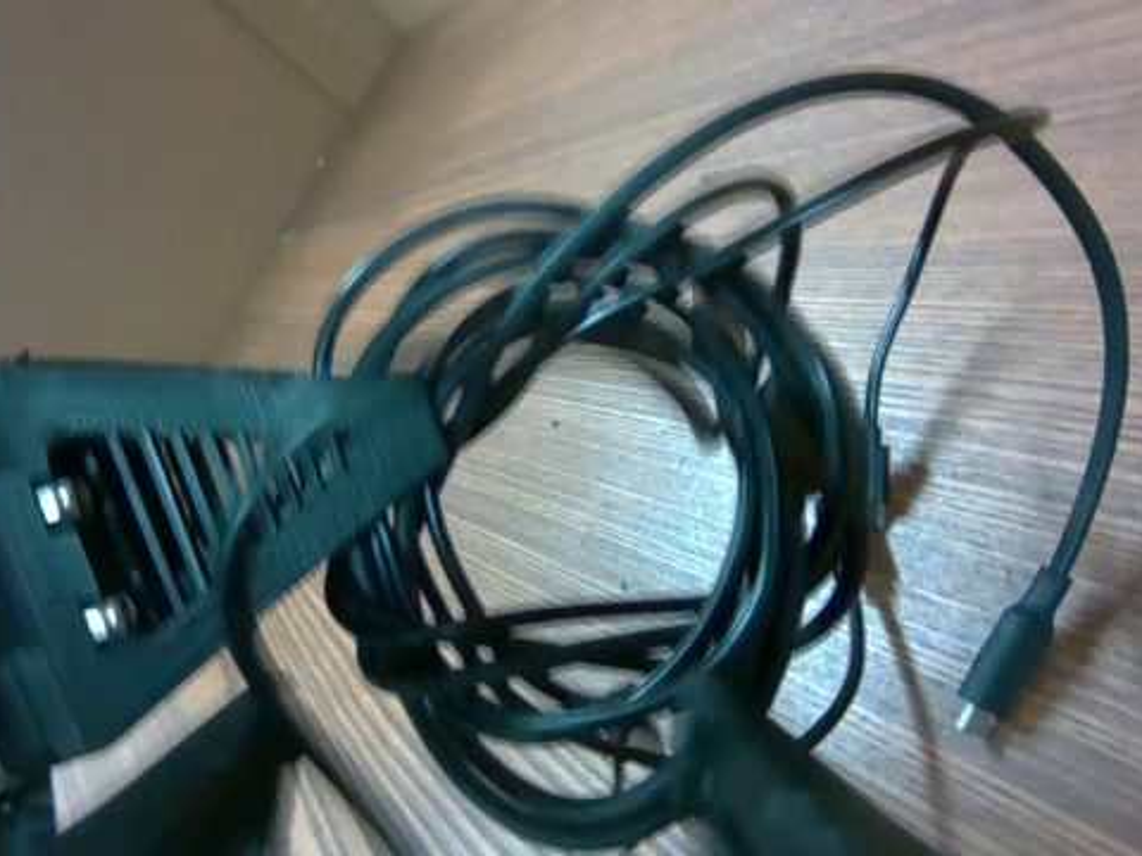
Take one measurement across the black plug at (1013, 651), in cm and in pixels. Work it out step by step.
True size ~ 4.2 cm
Opposite edges: (963, 731), (1063, 573)
Size in the image = sqrt((1063 - 963)**2 + (731 - 573)**2) = 187 px
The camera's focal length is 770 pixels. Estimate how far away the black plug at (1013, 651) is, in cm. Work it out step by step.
Distance = focal length * true size / size in the image = 770 * 4.2 / 187 = 17.3 cm
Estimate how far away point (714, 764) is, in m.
0.084
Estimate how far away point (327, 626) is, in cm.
39.6
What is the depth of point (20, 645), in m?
0.117
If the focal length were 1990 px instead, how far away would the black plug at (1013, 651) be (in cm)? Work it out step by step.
Distance = focal length * true size / size in the image = 1990 * 4.2 / 187 = 44.7 cm
